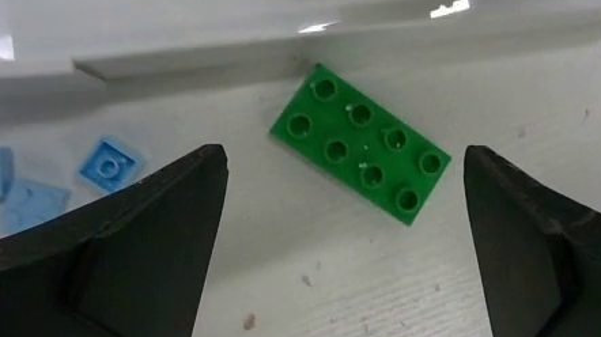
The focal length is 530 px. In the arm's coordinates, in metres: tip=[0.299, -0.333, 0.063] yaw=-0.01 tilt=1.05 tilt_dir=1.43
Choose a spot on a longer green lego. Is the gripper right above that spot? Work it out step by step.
Longer green lego: at (332, 124)
Spot straight below the gripper: (329, 161)
Error right in the image ≈ 0.001 m
Error up in the image ≈ 0.013 m
Image right, in the arm's axes = (cos(yaw), sin(yaw)) = (cos(-0.01), sin(-0.01)) = (1.000, -0.010)
Image up, in the arm's axes = (-sin(yaw), cos(yaw)) = (0.010, 1.000)
Move = error right × image right + error up × image up = 0.001 × (1.000, -0.010) + 0.013 × (0.010, 1.000) = (0.001, 0.013) m
Target = tip + move = (0.299, -0.333) + (0.001, 0.013) = (0.300, -0.320) m
Length of the move = √(0.001² + 0.013²) = 0.013 m
Lined up (within 0.02 m)? 0.013 < 0.02, so yes
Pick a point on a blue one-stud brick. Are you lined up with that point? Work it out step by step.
Blue one-stud brick: at (112, 166)
Spot straight below the gripper: (329, 161)
Error right in the image ≈ -0.074 m
Error up in the image ≈ -0.002 m
Image right, in the arm's axes = (cos(yaw), sin(yaw)) = (cos(-0.01), sin(-0.01)) = (1.000, -0.010)
Image up, in the arm's axes = (-sin(yaw), cos(yaw)) = (0.010, 1.000)
Move = error right × image right + error up × image up = -0.074 × (1.000, -0.010) + (-0.002) × (0.010, 1.000) = (-0.074, -0.001) m
Target = tip + move = (0.299, -0.333) + (-0.074, -0.001) = (0.225, -0.334) m
Length of the move = √((-0.074)² + (-0.001)²) = 0.074 m
Lined up (within 0.02 m)? 0.074 ≥ 0.02, so no
